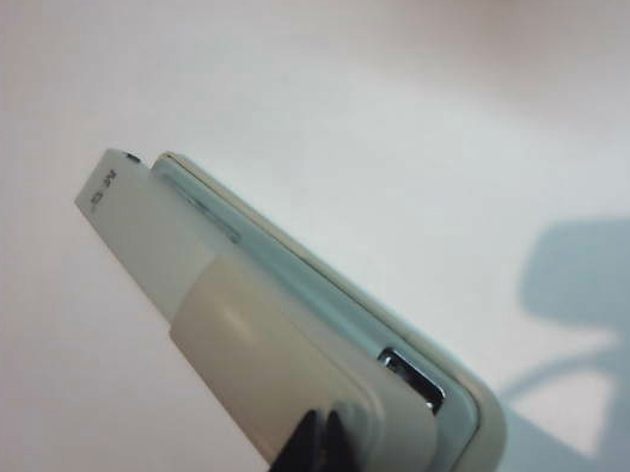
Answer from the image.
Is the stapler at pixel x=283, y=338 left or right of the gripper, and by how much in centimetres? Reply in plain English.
Just about 1.1cm to the left.
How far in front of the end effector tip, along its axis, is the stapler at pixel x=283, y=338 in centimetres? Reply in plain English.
Around 2.5cm to go.
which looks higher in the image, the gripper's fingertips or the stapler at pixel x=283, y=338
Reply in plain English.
The stapler at pixel x=283, y=338 is higher in the image.
